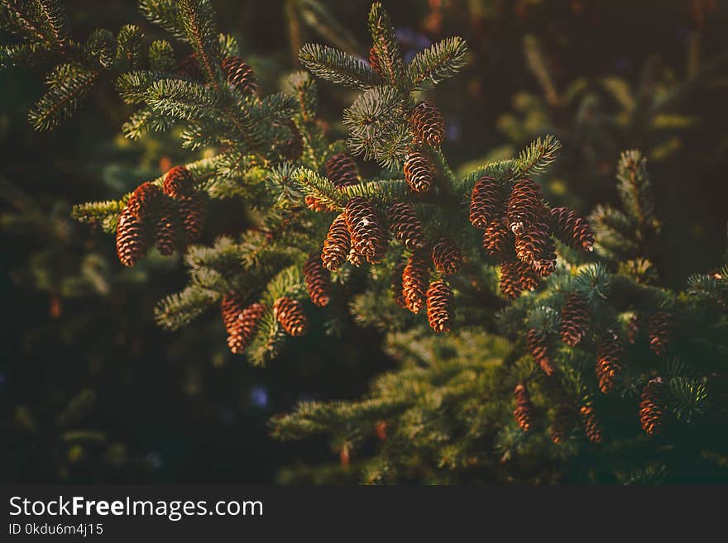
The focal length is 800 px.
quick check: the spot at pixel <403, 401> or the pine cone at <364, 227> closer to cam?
I'd say the pine cone at <364, 227>.
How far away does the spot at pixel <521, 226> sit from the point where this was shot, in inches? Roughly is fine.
It's 21 inches away.
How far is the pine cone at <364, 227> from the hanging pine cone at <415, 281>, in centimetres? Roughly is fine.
approx 6 centimetres
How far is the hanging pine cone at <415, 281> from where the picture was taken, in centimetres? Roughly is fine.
Roughly 58 centimetres from the viewpoint.
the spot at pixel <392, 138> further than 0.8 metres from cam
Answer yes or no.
No.
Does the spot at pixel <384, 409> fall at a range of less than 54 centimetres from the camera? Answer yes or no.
No.
